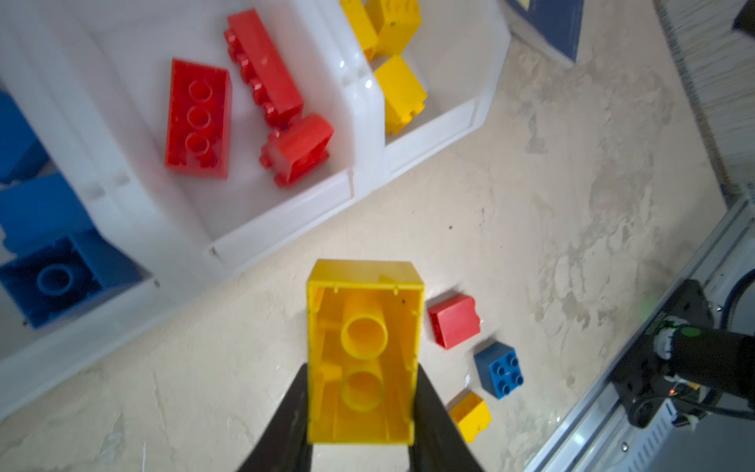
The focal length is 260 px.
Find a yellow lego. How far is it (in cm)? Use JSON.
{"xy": [365, 297], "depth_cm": 7.3}
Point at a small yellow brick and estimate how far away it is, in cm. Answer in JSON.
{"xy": [360, 23], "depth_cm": 19.1}
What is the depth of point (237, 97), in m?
0.194
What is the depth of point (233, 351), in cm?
18.7
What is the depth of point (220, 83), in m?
0.174
